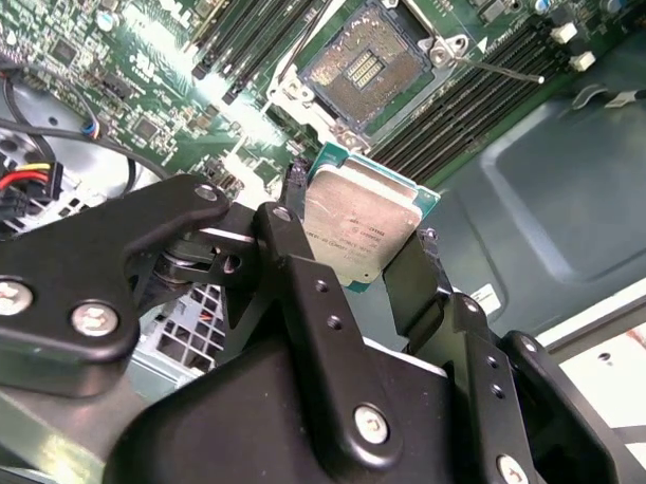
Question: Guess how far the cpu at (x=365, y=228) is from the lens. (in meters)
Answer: 0.150

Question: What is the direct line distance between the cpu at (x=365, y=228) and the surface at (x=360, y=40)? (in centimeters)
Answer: 13.2

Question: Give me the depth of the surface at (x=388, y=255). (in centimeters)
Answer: 15.7

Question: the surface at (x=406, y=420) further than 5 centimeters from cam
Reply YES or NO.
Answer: YES

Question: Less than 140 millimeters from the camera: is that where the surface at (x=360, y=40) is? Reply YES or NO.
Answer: NO

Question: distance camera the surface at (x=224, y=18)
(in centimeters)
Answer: 22.3

